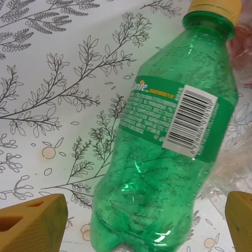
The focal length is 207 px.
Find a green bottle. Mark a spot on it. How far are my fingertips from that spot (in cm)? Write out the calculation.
Where the fingertips would meet: at (146, 203), depth ≈ 9.3 cm
Green bottle: at (170, 142), depth ≈ 9.7 cm
Forward = object depth − fingertip depth = 9.7 − 9.3 = 0.4 cm
Right of the fingertips ≈ 1.2 cm
Down from the fingertips ≈ -2.7 cm
Straight-line distance = √(forward² + right² + down²) = √(0.4² + 1.2² + (-2.7)²) = 3.0 cm
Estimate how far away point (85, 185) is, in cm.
15.3
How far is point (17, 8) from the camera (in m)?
0.136
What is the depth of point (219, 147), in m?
0.109
